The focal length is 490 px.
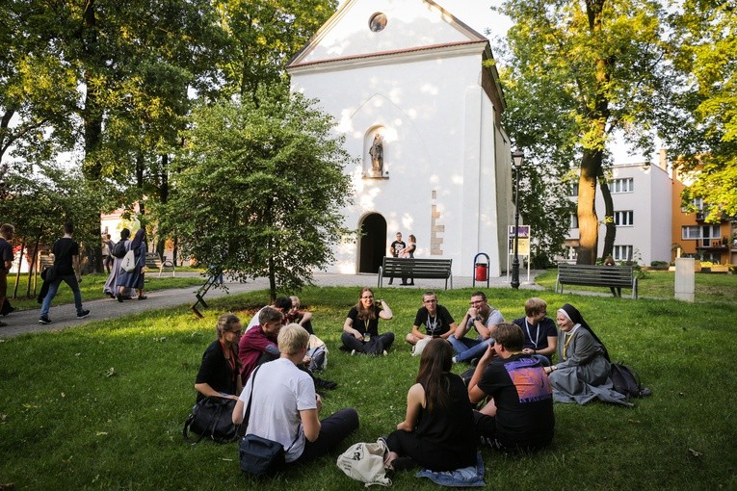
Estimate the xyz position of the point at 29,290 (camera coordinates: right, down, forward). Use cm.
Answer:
(-924, 122, 1338)

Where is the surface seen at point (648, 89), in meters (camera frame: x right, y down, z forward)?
(10.77, -6.02, 18.88)

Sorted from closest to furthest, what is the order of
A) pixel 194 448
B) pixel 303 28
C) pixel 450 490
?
1. pixel 450 490
2. pixel 194 448
3. pixel 303 28

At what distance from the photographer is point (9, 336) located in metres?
8.38

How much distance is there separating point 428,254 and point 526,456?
17923 millimetres

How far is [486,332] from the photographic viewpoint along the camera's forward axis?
6.91 metres

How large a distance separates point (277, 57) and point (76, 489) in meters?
29.1

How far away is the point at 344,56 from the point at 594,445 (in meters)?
22.9

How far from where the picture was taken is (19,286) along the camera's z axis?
1628cm

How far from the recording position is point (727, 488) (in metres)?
3.46

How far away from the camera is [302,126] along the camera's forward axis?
10.9 metres

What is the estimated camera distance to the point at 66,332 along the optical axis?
28.4ft

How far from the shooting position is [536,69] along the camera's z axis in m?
20.1

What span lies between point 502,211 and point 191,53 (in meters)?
18.3

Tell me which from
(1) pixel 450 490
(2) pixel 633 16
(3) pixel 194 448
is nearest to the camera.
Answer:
(1) pixel 450 490

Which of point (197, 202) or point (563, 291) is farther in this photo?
point (563, 291)

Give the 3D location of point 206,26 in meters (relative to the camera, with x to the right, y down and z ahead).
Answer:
(-7.01, -9.49, 21.28)

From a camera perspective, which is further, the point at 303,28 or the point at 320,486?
the point at 303,28

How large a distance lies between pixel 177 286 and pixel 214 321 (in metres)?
7.11

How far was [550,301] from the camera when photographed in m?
12.5

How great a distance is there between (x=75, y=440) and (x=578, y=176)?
68.4 ft

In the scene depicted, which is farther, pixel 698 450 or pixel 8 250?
pixel 8 250

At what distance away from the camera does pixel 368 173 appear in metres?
23.3
